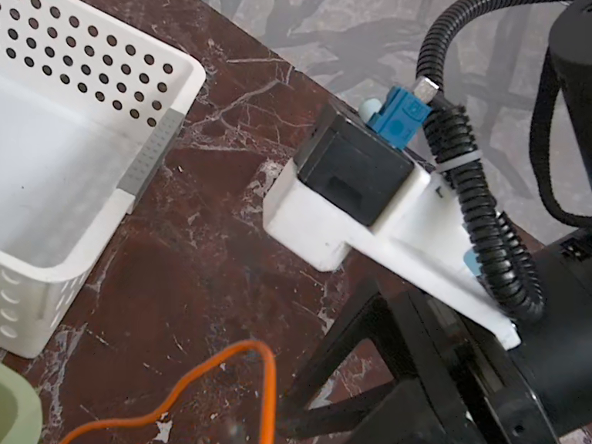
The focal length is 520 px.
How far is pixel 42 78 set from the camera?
1.260 ft

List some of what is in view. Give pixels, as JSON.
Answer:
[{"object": "orange cable", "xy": [267, 425]}]

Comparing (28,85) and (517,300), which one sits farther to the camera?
(28,85)

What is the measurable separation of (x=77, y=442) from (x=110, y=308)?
0.075 metres

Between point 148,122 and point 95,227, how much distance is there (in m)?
0.179

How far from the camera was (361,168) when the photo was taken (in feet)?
0.516

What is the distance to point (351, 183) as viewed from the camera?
0.159 m

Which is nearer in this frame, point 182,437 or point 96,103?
point 182,437

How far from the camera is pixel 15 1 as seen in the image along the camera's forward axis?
13.80 inches

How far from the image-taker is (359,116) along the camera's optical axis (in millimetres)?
163

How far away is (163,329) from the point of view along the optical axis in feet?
1.038

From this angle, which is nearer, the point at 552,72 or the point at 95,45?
the point at 552,72

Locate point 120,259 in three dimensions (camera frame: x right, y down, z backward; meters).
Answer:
(-0.116, 0.022, -0.334)

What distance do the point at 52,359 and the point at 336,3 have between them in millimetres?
506

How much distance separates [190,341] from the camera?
320 millimetres

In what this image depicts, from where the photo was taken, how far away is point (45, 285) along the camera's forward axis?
214 millimetres

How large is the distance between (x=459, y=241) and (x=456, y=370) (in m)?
0.044

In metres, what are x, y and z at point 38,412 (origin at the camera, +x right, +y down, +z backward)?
(-0.092, 0.062, -0.181)
